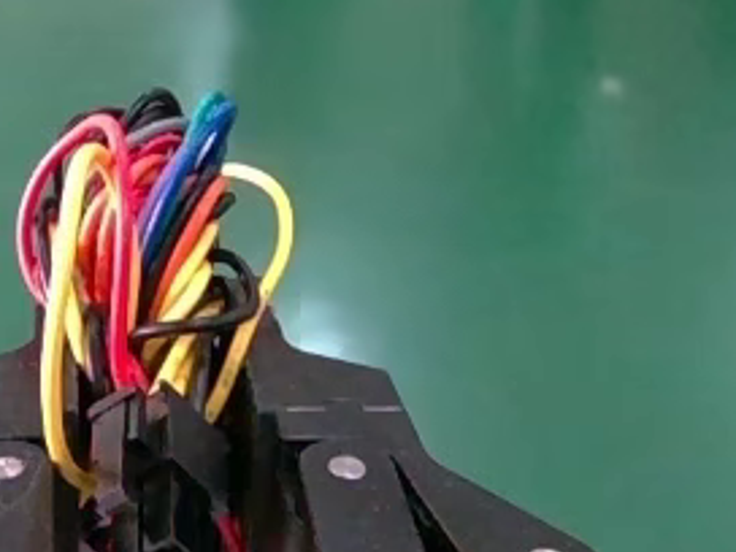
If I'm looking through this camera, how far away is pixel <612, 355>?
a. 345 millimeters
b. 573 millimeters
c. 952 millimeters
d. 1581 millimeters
d.
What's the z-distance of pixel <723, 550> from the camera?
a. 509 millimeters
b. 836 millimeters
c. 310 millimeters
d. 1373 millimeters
d.
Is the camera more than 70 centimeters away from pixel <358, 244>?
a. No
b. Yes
b.
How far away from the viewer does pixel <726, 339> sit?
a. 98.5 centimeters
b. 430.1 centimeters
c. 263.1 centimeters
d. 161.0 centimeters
d.
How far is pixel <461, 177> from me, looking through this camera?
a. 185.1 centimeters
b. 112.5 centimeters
a.
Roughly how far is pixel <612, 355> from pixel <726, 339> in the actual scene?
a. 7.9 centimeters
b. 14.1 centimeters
b.
